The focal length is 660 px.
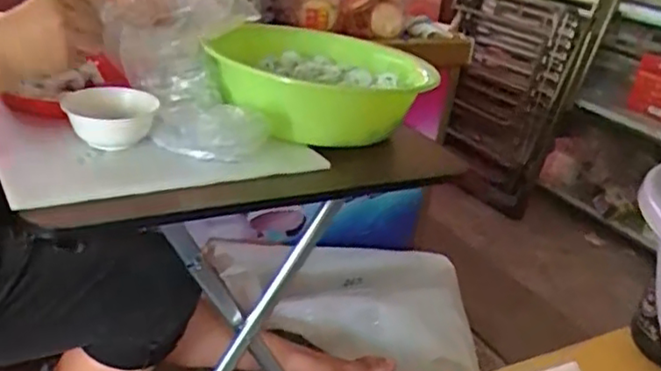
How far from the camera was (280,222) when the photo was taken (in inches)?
59.17

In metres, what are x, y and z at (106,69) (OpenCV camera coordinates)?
(-0.331, -0.172, 0.969)

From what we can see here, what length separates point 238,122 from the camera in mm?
787

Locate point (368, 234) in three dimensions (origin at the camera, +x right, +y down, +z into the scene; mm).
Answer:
(103, 131, 1773)

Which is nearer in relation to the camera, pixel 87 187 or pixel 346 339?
pixel 87 187

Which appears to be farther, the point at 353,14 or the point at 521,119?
the point at 521,119

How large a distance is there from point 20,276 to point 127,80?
331 millimetres

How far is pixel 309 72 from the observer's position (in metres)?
1.063

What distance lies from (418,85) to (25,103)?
54.5 centimetres

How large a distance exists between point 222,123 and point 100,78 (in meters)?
0.319

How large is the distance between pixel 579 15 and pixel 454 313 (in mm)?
1208

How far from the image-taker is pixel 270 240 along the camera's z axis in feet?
5.080

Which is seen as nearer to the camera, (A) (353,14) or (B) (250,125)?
(B) (250,125)

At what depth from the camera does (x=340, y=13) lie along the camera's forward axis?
4.733 feet

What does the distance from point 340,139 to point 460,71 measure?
0.847m

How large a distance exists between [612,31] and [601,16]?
0.815 ft

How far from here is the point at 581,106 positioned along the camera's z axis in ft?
8.810

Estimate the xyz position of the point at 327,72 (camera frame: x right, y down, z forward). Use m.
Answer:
(-0.005, -0.190, 1.098)

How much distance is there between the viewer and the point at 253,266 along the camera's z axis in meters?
1.489

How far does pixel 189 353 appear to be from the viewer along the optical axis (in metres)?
1.237

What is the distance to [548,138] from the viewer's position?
2.261m

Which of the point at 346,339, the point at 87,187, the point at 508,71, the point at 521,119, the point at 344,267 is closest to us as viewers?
the point at 87,187

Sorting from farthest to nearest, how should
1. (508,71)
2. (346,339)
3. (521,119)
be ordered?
(508,71), (521,119), (346,339)
